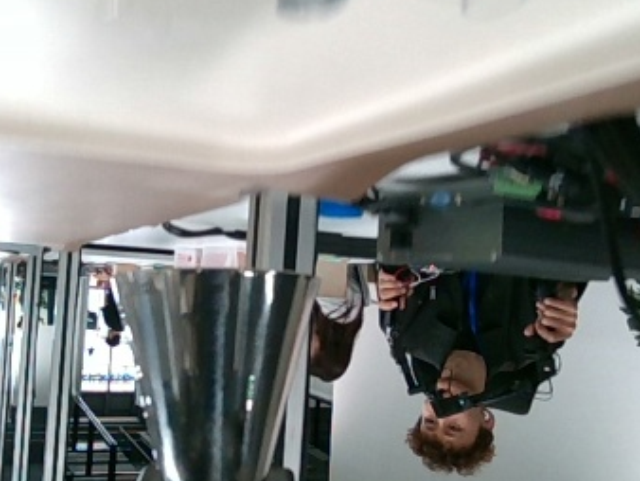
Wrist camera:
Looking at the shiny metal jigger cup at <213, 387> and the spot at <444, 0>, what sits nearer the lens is the shiny metal jigger cup at <213, 387>.
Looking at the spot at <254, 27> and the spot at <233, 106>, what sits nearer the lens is the spot at <254, 27>.
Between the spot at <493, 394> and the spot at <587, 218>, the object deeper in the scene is the spot at <493, 394>.
